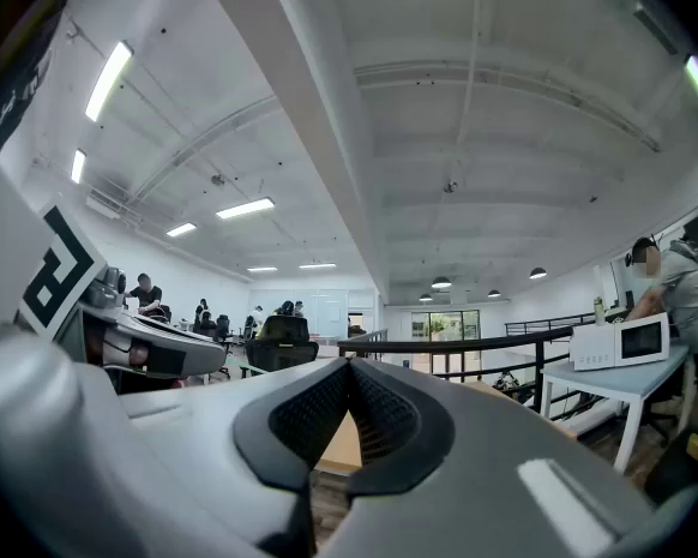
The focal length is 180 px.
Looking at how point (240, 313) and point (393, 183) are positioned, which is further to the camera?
point (240, 313)

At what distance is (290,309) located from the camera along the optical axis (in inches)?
102.42

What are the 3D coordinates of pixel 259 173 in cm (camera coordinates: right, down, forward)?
(-170.6, -199.5, 295.8)

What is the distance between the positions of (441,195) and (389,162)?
1.429 meters

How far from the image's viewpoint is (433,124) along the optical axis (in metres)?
1.945

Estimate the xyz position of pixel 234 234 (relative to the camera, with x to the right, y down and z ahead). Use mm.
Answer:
(-3660, -1399, 5169)

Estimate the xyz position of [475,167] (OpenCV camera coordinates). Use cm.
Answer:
(226.6, -199.6, 253.1)

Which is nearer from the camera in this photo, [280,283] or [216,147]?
[216,147]

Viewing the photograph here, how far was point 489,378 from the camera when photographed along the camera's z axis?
5.857 metres

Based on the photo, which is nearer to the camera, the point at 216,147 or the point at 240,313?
the point at 216,147

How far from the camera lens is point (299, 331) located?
1.284m

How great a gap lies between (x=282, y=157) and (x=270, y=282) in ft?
16.049

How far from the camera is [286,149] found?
249.7cm

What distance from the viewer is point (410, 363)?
743.6cm

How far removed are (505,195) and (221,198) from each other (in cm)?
645.4

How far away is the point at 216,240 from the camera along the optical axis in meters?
5.466

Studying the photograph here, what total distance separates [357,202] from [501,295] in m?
7.444

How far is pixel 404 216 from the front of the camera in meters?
4.186

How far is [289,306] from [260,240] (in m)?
3.993

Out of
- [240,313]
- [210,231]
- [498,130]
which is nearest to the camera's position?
[498,130]

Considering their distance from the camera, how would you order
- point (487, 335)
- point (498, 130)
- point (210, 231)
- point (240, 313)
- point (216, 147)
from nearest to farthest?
1. point (498, 130)
2. point (216, 147)
3. point (210, 231)
4. point (487, 335)
5. point (240, 313)

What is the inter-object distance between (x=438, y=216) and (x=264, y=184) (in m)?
4.019

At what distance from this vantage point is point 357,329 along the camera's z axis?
3820mm
